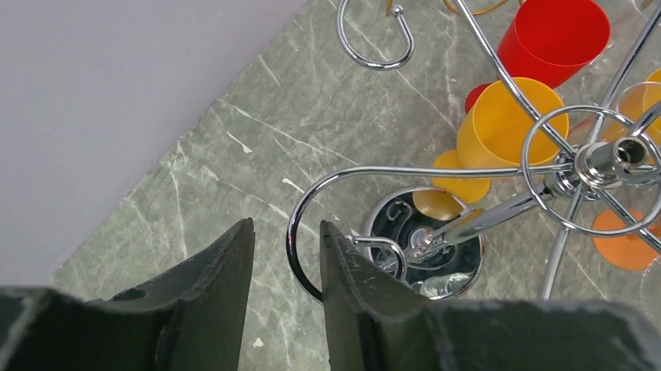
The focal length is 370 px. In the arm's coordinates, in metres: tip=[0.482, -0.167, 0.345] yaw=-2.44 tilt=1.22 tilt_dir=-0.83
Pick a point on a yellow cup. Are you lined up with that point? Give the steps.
Yellow cup: at (496, 127)
Where the gripper would land if lowered straight down: (324, 282)
Offset right in the picture ≈ 0.189 m
Offset up in the picture ≈ 0.154 m
Picture right, in the arm's axes = (cos(yaw), sin(yaw)) = (cos(-2.44), sin(-2.44)) = (-0.764, -0.645)
Picture up, in the arm's axes = (-sin(yaw), cos(yaw)) = (0.645, -0.764)
Move = offset right * picture right + offset up * picture up = 0.189 * (-0.764, -0.645) + 0.154 * (0.645, -0.764) = (-0.045, -0.240) m
Goal = tip + move = (0.482, -0.167) + (-0.045, -0.240) = (0.437, -0.407) m
Distance to move = sqrt((-0.045)^2 + (-0.240)^2) = 0.244 m
Lined up (within 0.02 m)? 0.244 >= 0.02, so no
